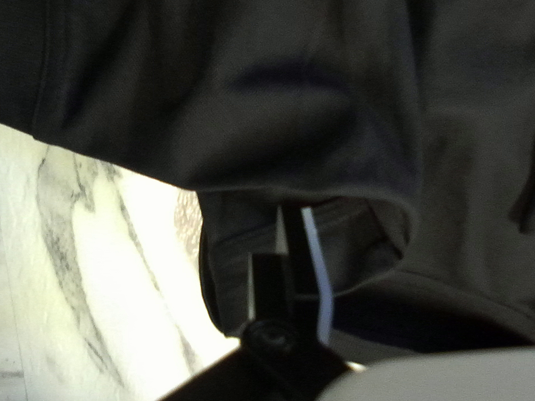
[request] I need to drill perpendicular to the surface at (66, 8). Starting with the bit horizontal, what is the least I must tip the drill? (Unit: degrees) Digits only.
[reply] 85
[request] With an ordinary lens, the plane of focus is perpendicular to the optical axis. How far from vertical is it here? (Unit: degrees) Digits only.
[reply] 62
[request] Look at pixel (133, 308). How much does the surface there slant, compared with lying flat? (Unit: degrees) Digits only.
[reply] 0
